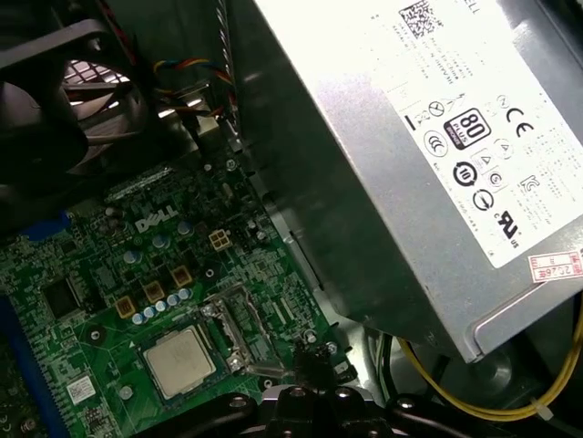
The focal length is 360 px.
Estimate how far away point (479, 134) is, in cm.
9.8
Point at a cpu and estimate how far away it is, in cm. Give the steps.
Location: (180, 360)
Edges: (166, 336), (192, 388)
Size in pixels = √((192 − 166)² + (388 − 336)²) = 58 px
True size ≈ 3.4 cm
Distance = focal length × true size ÷ size in pixels = 360 × 3.4 ÷ 58 = 21.1 cm
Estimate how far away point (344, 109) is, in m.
0.097
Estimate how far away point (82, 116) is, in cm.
13.7
